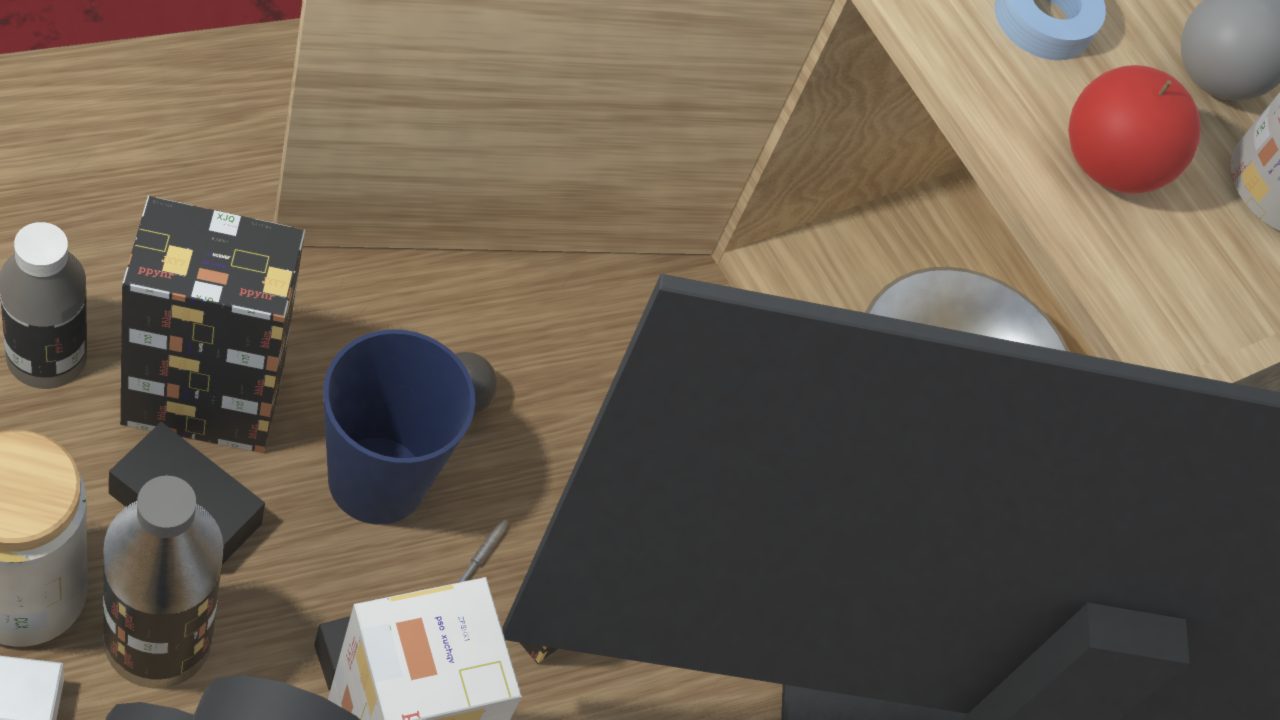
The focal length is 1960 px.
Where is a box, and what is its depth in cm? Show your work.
Position in the image: (206, 322)
Endpoints: (122, 307), (287, 340)
Size in the image = √((287 − 122)² + (340 − 307)²) = 168 px
Real size ≈ 9.5 cm
Distance from the camera = focal length × real size ÷ size in the image = 1960 × 9.5 ÷ 168 = 110.8 cm
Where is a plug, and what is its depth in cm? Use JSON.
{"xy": [485, 548], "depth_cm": 125.5}
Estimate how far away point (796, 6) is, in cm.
118.1
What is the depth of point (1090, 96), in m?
1.08
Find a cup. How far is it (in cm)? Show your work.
Position in the image: (392, 418)
Endpoints: (325, 429), (469, 423)
Size in the image = √((469 − 325)² + (429 − 423)²) = 144 px
Real size ≈ 8.9 cm
Distance from the camera = focal length × real size ÷ size in the image = 1960 × 8.9 ÷ 144 = 121.1 cm
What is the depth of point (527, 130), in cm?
125.7
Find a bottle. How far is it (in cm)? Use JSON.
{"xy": [44, 308], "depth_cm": 116.8}
